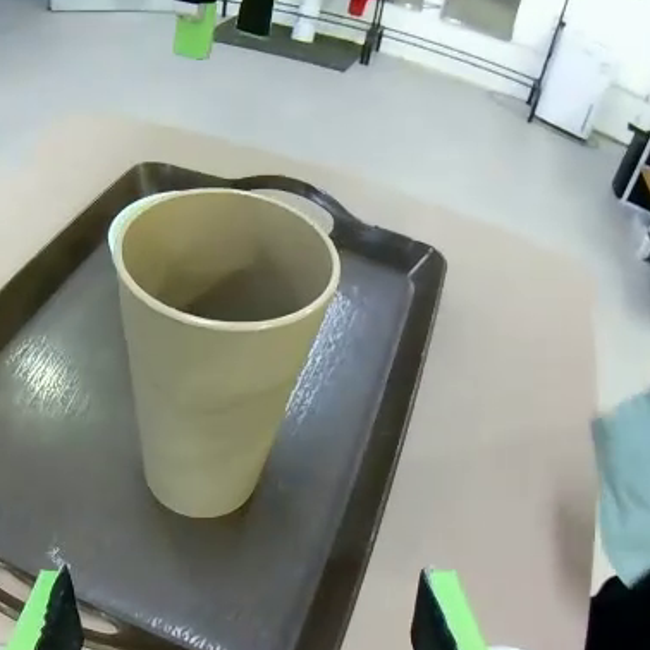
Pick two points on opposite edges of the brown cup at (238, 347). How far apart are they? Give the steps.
True size ≈ 7.6 cm
Edge pixels: (130, 364), (317, 335)
Size in pixels = sqrt((317 - 130)^2 + (364 - 335)^2) = 189 px
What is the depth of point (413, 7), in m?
3.063
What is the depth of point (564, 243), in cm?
221.0
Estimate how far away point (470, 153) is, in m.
2.587
